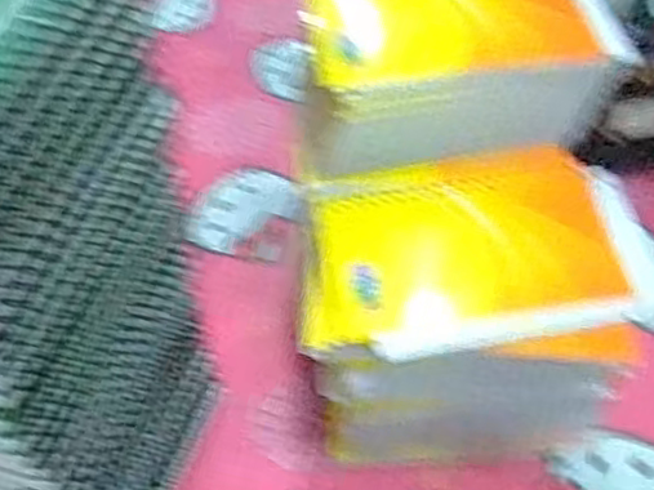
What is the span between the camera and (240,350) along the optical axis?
486 millimetres

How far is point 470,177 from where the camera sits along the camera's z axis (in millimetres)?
418

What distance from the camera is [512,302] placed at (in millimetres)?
374

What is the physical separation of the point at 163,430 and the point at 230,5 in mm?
446

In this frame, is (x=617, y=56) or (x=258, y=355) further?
(x=258, y=355)

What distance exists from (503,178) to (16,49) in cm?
24.6

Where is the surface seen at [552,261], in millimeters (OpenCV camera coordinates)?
(101, 7, 386)

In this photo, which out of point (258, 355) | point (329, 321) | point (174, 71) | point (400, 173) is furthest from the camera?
point (174, 71)

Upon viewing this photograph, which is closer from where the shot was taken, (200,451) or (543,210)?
(543,210)

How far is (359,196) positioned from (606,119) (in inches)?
8.55

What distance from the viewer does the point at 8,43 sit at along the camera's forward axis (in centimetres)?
23.9

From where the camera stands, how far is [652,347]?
49.2cm

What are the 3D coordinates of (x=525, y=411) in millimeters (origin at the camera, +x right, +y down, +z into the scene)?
(100, 84, 435)

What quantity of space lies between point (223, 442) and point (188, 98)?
0.31 m

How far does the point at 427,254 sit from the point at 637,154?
261 millimetres

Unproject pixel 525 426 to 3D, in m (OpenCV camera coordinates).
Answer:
(0.101, 0.092, 0.438)

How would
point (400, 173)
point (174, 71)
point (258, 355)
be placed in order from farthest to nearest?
point (174, 71)
point (258, 355)
point (400, 173)

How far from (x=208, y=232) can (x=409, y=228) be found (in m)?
0.19

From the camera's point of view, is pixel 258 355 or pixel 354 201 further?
pixel 258 355

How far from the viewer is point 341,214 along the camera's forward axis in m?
0.41

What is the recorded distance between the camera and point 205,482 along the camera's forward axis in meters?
0.44

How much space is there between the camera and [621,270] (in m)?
0.38

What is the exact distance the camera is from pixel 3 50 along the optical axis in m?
0.24
